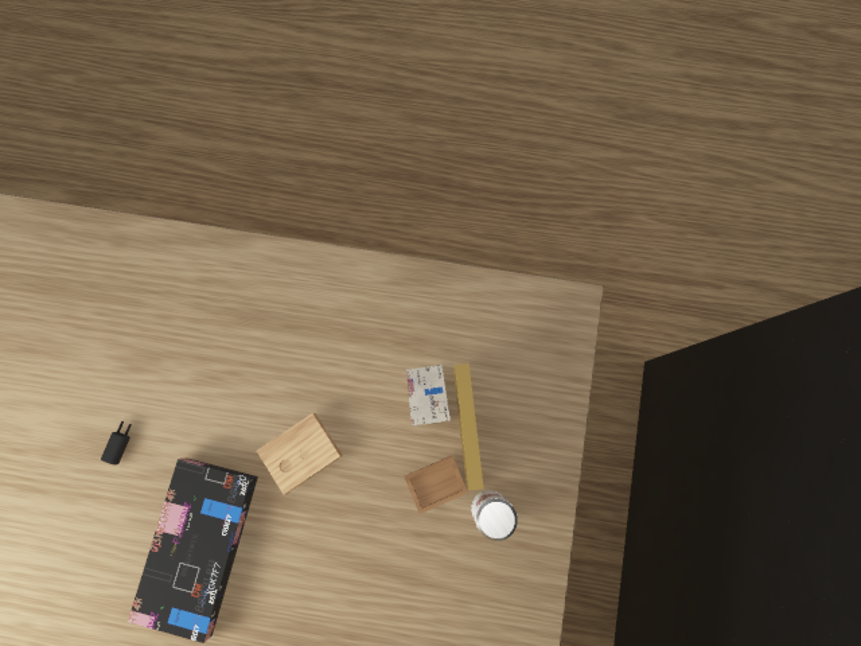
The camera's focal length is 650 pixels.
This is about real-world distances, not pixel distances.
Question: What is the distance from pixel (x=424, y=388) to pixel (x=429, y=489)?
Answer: 149 mm

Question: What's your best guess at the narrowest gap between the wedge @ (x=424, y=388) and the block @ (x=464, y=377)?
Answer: 14 mm

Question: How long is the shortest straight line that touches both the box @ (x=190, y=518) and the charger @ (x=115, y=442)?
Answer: 91 mm

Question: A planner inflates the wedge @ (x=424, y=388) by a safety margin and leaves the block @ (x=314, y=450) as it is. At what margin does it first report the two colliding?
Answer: 115 mm

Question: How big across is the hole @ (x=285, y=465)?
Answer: 19 mm

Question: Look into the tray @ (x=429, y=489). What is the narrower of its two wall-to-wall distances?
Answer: 45 mm

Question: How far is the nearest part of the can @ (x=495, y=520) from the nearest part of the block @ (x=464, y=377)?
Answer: 11 mm

